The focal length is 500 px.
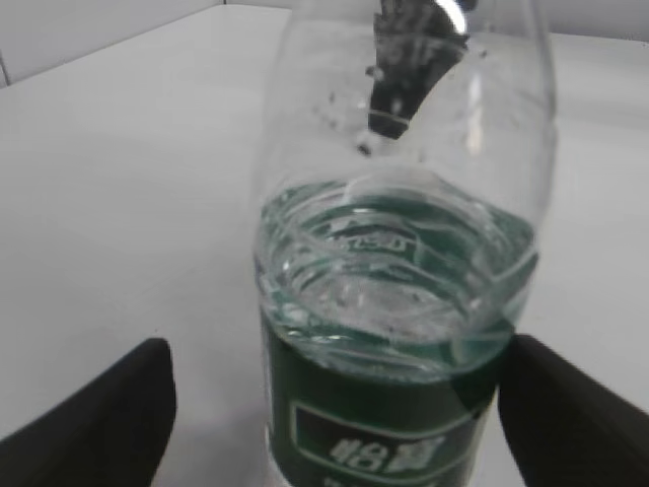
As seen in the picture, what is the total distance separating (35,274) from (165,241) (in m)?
0.057

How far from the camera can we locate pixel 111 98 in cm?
41.0

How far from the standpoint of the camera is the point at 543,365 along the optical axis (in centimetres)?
9.9

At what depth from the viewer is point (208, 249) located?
245 millimetres

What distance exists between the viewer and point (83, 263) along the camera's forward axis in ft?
0.752

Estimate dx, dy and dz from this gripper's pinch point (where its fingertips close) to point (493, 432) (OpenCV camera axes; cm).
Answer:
(5.1, 3.0, 4.1)

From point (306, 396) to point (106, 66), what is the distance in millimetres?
466

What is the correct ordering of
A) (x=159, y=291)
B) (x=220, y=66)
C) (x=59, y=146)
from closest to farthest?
(x=159, y=291) → (x=59, y=146) → (x=220, y=66)

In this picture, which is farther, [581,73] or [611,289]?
[581,73]

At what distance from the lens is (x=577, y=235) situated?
265mm

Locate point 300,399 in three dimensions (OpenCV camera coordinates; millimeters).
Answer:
(-5, 37, 107)

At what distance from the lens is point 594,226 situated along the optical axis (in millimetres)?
273

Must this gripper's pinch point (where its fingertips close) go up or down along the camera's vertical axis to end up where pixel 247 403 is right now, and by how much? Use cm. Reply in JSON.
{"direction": "down", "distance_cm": 2.5}

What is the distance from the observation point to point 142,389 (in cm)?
10.2

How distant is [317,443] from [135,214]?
0.195 m

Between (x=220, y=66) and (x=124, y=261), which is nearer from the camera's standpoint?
(x=124, y=261)

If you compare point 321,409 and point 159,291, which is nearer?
point 321,409

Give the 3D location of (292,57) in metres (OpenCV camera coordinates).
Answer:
(-0.031, -0.165, 0.486)

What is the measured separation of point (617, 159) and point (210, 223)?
0.898 ft

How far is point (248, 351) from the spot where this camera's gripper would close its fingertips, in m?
0.078

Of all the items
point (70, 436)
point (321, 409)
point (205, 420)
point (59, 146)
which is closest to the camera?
point (70, 436)

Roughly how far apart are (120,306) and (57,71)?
0.350m

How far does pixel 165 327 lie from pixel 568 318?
0.167 meters

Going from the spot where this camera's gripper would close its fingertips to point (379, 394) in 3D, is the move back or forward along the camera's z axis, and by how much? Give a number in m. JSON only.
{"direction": "back", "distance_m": 0.022}

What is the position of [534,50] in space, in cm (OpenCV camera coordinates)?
(23.3, -19.6, 55.7)

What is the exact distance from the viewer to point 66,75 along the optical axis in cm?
45.3

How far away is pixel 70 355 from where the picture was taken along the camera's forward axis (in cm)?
18.2
